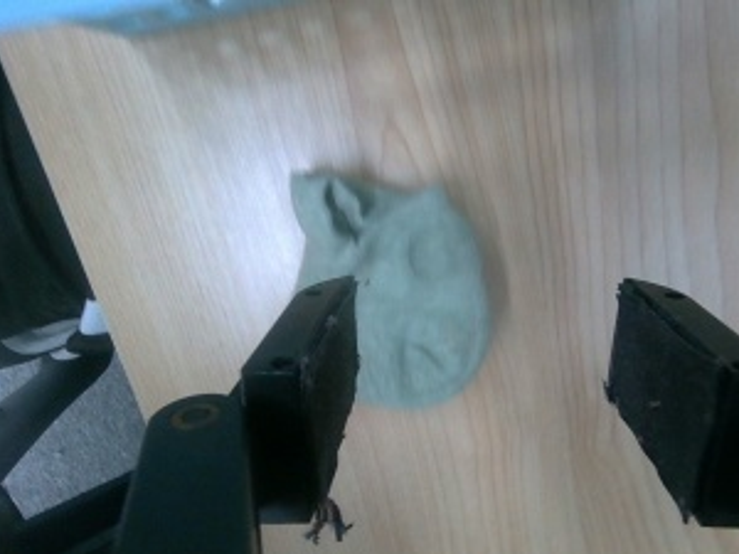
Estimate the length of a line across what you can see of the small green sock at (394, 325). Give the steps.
Real size: about 8.0 cm
Opposite edges: (387, 184), (399, 408)
Apparent size = sqrt((399 - 387)^2 + (408 - 184)^2) = 224 px
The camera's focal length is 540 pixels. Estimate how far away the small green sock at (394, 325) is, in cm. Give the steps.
Distance = focal length * real size / apparent size = 540 * 8.0 / 224 = 19.3 cm
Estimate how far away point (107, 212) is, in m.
0.197
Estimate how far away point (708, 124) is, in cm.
18.9
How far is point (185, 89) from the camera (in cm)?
18.5
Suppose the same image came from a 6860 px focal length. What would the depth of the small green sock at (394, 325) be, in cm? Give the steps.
Distance = focal length * real size / apparent size = 6860 * 8.0 / 224 = 245.0 cm
